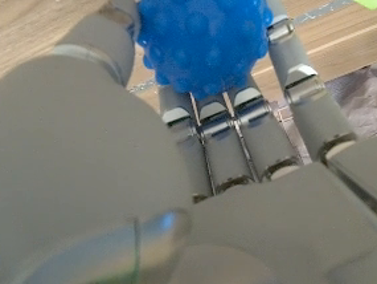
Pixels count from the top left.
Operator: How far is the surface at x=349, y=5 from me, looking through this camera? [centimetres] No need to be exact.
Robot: 29 centimetres.
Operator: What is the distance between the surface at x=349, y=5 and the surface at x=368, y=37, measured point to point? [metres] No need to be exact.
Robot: 0.12 metres.
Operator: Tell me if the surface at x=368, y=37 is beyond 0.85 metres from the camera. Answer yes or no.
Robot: No.
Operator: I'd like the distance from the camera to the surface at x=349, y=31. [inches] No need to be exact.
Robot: 14 inches.
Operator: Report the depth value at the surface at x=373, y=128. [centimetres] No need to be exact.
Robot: 48 centimetres.
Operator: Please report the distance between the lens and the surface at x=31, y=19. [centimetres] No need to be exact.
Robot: 21 centimetres.
